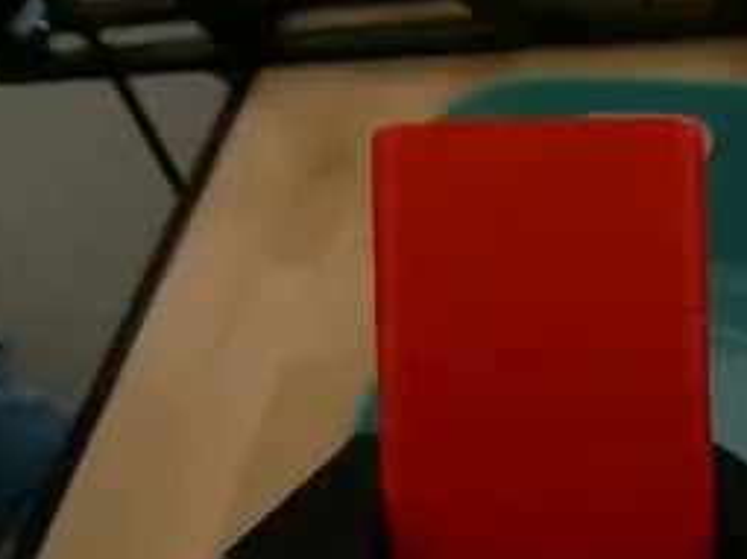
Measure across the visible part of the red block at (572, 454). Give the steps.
Physical span ~ 3.1 cm
Opposite edges: (378, 459), (712, 451)
Apparent span = sqrt((712 - 378)**2 + (459 - 451)**2) = 334 px
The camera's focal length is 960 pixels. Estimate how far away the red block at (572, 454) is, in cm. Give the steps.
Distance from the camera = focal length * physical span / apparent span = 960 * 3.1 / 334 = 8.9 cm
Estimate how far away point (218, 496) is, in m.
0.524
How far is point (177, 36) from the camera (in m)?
0.735
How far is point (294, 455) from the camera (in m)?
0.519
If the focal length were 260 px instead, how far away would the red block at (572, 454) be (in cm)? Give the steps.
Distance from the camera = focal length * physical span / apparent span = 260 * 3.1 / 334 = 2.4 cm
